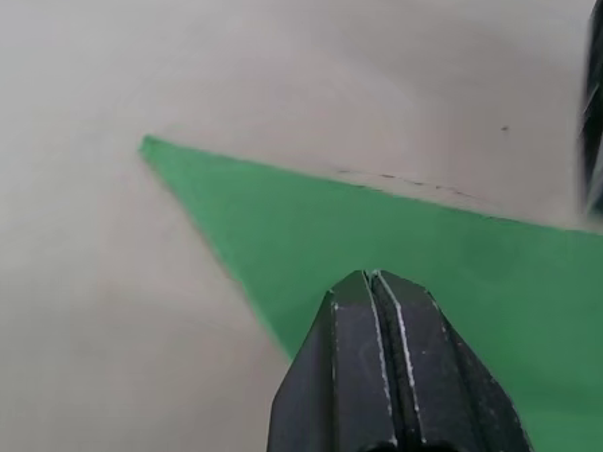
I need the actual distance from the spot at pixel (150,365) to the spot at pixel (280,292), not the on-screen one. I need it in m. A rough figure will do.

0.03 metres

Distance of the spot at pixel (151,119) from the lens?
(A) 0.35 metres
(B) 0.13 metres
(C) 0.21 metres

B

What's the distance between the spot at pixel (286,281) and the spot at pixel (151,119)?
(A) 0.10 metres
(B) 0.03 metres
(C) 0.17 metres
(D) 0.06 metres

D

